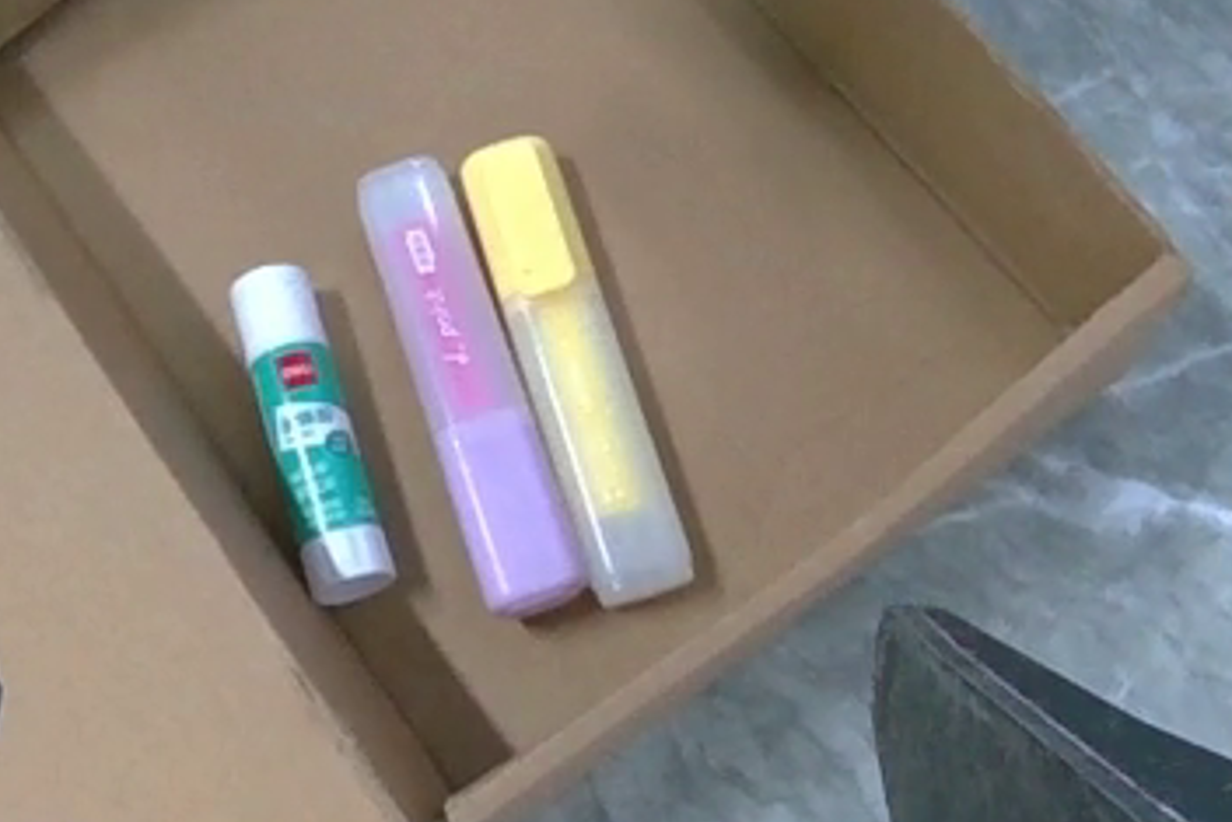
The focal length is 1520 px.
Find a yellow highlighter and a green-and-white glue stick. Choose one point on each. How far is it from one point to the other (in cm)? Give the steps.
Yellow highlighter: pixel (575, 358), depth ≈ 34.9 cm
Green-and-white glue stick: pixel (306, 438), depth ≈ 34.6 cm
Gap in the image plane ≈ 6.4 cm
Depth gap = 34.9 - 34.6 = 0.3 cm
Total distance = sqrt(gap in the image plane^2 + depth gap^2) = sqrt(6.4^2 + 0.3^2) = 6.4 cm
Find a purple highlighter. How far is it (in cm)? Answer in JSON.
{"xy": [467, 376], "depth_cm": 35.0}
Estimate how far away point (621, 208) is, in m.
0.378
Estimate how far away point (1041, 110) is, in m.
0.309
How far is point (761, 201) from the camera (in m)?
0.373
